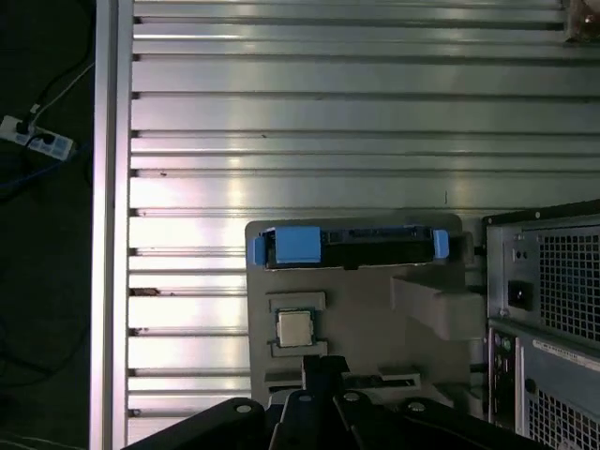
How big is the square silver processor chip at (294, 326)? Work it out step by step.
Real size ≈ 3.4 cm
Endpoints: (294, 310), (294, 346)
Size in the image = 346 − 310 = 36 px
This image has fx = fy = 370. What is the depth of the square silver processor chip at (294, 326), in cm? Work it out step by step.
Distance = focal length × real size ÷ size in the image = 370 × 3.4 ÷ 36 = 34.9 cm
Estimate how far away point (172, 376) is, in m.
0.369
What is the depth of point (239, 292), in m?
0.372
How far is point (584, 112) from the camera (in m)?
0.389
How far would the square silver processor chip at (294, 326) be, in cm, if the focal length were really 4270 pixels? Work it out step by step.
Distance = focal length × real size ÷ size in the image = 4270 × 3.4 ÷ 36 = 403.3 cm
